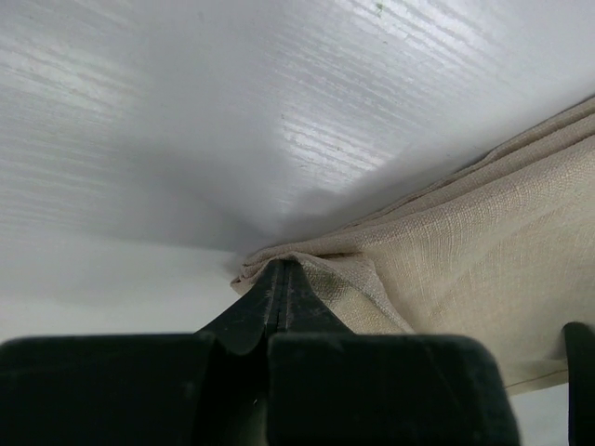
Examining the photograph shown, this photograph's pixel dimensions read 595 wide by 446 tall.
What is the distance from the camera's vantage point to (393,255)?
0.526 feet

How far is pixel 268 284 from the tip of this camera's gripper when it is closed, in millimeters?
37

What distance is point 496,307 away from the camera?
0.711 feet

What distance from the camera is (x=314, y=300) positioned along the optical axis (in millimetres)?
99

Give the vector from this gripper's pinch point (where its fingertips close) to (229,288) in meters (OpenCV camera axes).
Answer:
(-0.026, 0.011, 0.013)

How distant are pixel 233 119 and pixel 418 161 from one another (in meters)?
0.07

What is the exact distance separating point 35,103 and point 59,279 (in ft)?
0.23

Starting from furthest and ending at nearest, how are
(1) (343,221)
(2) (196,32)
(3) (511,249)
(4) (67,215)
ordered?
(3) (511,249), (1) (343,221), (4) (67,215), (2) (196,32)

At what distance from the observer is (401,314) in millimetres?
194

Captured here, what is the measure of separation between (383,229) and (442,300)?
7.5cm

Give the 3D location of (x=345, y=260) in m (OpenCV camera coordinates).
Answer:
(0.019, 0.014, 0.153)

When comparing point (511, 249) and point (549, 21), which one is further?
point (511, 249)

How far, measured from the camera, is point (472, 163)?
0.478 feet

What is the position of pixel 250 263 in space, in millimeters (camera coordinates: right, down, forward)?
(-21, 15, 152)

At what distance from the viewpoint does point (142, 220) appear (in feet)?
0.43

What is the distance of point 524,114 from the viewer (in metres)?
0.14

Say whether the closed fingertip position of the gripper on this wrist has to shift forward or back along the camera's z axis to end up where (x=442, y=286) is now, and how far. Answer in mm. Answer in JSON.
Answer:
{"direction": "forward", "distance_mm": 37}

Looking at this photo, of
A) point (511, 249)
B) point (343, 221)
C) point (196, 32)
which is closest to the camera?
point (196, 32)

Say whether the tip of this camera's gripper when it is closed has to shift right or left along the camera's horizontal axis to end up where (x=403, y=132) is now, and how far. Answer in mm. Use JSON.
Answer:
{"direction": "right", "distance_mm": 43}

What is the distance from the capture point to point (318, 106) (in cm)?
11.8

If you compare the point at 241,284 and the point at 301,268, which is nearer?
the point at 301,268

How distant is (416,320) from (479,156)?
9.9 cm

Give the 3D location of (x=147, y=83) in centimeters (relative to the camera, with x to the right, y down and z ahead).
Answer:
(-4.3, -4.1, 10.2)

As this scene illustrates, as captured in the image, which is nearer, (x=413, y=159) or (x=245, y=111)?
(x=245, y=111)

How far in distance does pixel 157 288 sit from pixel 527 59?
164mm

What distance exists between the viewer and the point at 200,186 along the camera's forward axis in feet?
0.42
